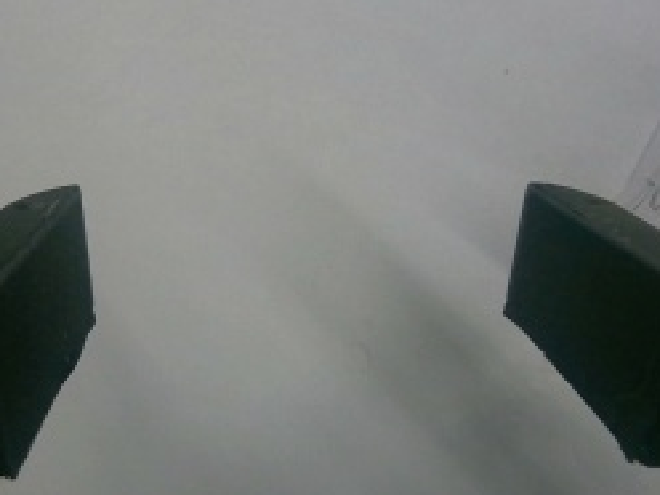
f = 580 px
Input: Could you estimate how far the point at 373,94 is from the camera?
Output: 6.5 inches
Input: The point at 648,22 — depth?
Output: 6.2 inches
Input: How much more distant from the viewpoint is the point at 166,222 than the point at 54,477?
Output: 0.9 inches
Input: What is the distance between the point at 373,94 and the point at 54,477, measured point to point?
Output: 5.3 inches
